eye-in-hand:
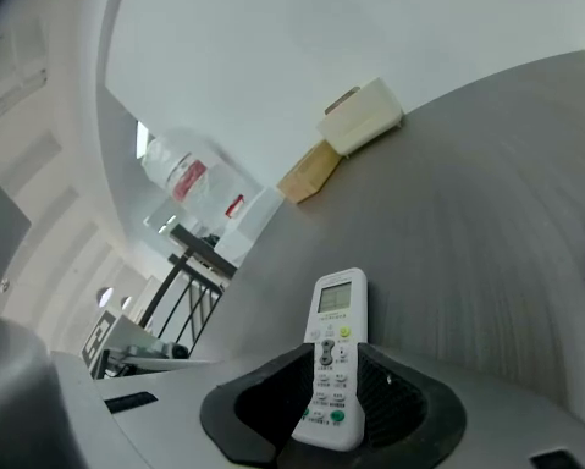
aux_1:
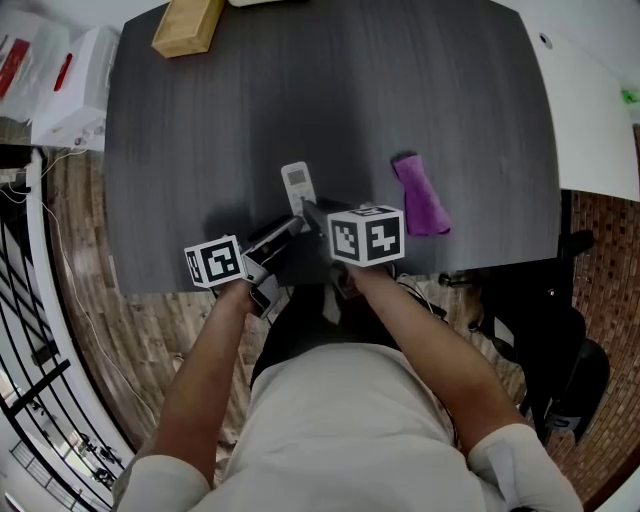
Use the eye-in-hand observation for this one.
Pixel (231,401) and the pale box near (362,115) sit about 51.6 centimeters from each other.
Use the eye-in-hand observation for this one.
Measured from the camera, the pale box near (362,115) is 38.7 centimeters away.
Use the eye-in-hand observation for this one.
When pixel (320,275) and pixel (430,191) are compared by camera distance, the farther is pixel (320,275).
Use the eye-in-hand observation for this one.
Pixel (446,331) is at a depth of 7.6 centimeters.
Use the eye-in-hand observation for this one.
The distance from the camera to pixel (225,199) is 72.4 centimeters.
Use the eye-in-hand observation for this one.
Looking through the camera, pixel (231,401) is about 4.9 centimeters away.
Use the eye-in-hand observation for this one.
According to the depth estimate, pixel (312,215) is 39.6 centimeters from the camera.
